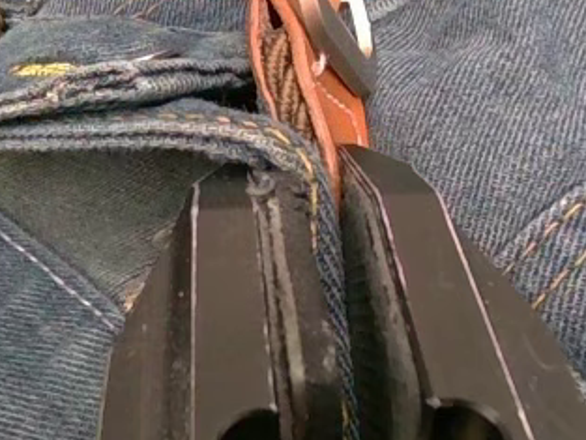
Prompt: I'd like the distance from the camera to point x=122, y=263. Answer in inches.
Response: Around 4.4 inches

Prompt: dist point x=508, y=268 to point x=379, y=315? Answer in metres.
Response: Around 0.039 metres

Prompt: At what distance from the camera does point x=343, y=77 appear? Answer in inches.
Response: Around 4.0 inches

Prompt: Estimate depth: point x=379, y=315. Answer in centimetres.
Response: Around 7.0 centimetres

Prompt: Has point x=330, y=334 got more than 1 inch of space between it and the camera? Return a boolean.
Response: True

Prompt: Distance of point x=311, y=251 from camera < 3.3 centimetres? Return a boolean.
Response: False

